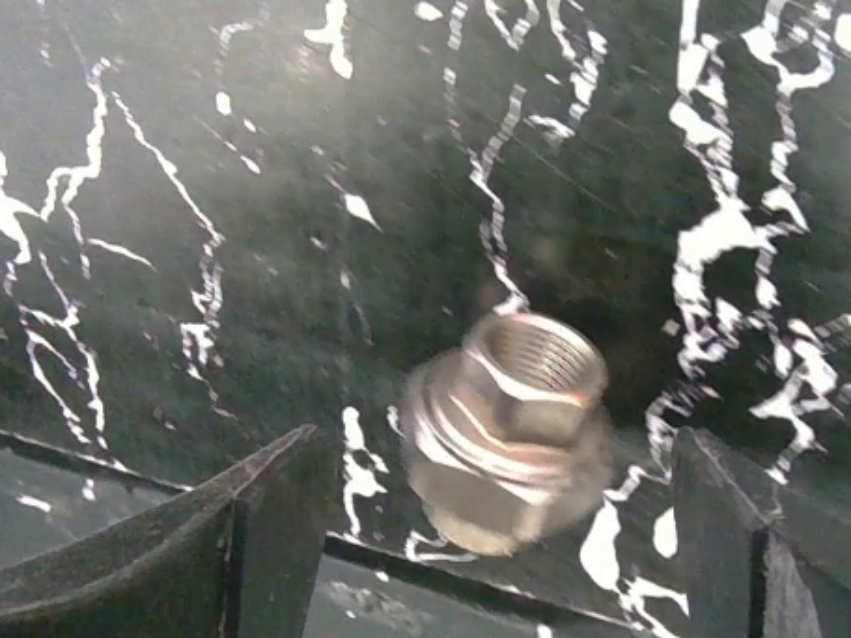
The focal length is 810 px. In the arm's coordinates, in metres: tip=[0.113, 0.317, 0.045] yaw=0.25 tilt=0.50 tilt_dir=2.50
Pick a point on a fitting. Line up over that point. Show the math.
Fitting: pixel (502, 416)
Spot straight below the gripper: (498, 447)
Error right in the image: about 0.002 m
Error up in the image: about 0.009 m
Image right, in the arm's axes = (cos(yaw), sin(yaw)) = (cos(0.25), sin(0.25)) = (0.969, 0.247)
Image up, in the arm's axes = (-sin(yaw), cos(yaw)) = (-0.247, 0.969)
Move = error right * image right + error up * image up = 0.002 * (0.969, 0.247) + 0.009 * (-0.247, 0.969) = (0.000, 0.009) m
Target = tip + move = (0.113, 0.317) + (0.000, 0.009) = (0.113, 0.326) m
Length of the move = sqrt(0.000^2 + 0.009^2) = 0.009 m
Lined up before moving (within 0.02 m)? 0.009 < 0.02, so yes
